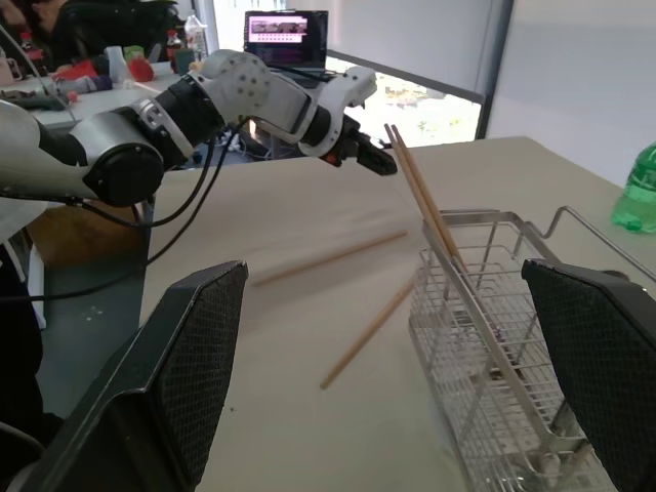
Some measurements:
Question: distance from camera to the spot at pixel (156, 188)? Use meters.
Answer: Approximately 0.367 m.

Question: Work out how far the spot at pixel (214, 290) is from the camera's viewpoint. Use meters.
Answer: The spot at pixel (214, 290) sits about 0.081 m away.

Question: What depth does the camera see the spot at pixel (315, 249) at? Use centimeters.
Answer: Maybe 53.7 cm.

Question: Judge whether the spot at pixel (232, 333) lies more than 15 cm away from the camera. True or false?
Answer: false

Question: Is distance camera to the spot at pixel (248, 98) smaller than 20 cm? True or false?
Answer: false

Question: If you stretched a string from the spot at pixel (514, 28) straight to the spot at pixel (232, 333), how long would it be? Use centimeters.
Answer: 120.0 cm or so.

